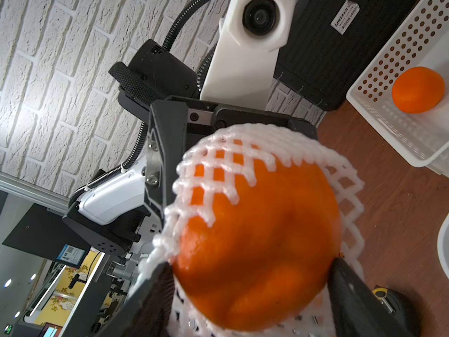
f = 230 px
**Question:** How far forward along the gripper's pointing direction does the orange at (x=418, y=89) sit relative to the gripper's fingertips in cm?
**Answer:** 31.9

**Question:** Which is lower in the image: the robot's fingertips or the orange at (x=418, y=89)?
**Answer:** the robot's fingertips

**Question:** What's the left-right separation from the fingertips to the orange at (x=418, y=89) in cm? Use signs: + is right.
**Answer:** +27.0

